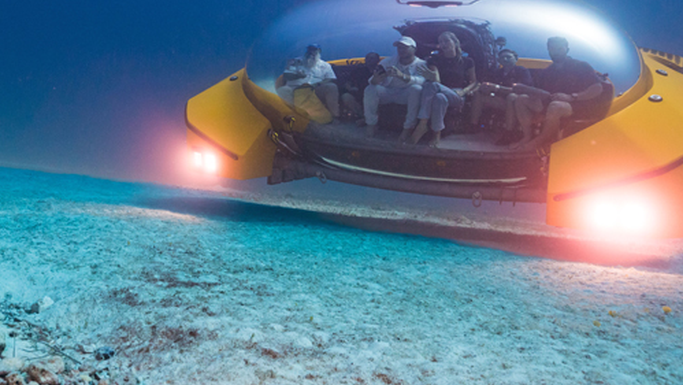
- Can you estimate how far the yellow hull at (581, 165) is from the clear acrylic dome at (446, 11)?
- Roughly 5.5 feet
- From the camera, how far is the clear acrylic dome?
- Roughly 16.0 feet
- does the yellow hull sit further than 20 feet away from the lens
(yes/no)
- No
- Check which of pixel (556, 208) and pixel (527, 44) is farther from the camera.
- Pixel (527, 44)
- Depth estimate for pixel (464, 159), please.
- Roughly 14.8 feet
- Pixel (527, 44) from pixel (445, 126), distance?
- Roughly 3.2 feet
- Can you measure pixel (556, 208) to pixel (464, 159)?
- Roughly 2.5 feet
